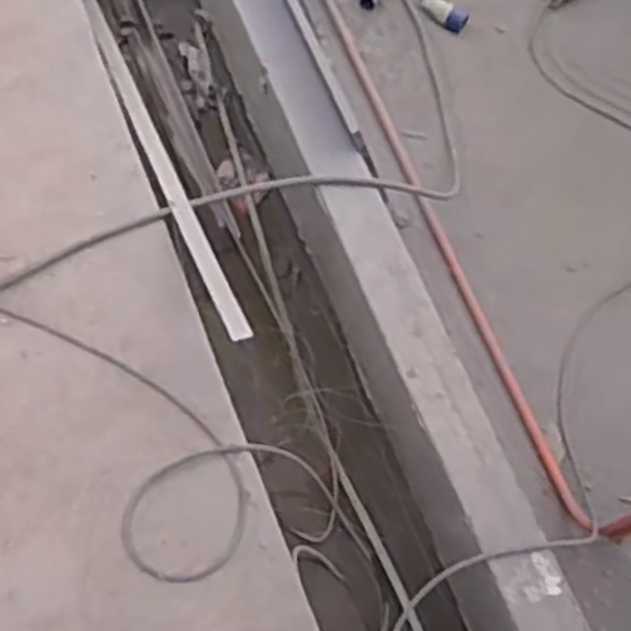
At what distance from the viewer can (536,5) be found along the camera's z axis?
2.52 metres

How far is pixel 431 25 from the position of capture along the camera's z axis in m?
2.45

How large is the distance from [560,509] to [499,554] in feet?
1.22

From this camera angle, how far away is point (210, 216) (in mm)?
2064

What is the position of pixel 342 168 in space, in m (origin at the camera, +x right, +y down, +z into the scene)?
(0.054, -0.299, 1.888)

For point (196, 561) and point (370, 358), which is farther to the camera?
point (370, 358)

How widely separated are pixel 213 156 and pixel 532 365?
89.5cm

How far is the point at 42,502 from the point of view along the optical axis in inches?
60.62

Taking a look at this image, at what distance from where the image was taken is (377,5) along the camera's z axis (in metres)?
2.44

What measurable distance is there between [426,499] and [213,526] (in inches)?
17.99

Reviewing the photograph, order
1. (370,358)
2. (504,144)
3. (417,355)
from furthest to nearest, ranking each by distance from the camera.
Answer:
1. (504,144)
2. (370,358)
3. (417,355)

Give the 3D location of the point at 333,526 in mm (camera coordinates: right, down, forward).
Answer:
(35, 427, 1774)

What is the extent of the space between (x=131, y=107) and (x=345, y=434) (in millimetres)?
835

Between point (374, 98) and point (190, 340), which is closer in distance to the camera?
point (190, 340)

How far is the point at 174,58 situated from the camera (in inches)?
87.79

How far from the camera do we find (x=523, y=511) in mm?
1546

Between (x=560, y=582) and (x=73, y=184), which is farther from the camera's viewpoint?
(x=73, y=184)

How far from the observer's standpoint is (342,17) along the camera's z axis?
241.4cm

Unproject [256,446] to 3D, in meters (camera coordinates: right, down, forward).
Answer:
(-0.121, 0.268, 1.797)

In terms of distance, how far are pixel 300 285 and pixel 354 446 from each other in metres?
0.39

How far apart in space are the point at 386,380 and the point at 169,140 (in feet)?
2.65

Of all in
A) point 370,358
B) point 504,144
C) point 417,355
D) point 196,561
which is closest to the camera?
point 196,561

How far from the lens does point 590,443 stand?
1915 millimetres
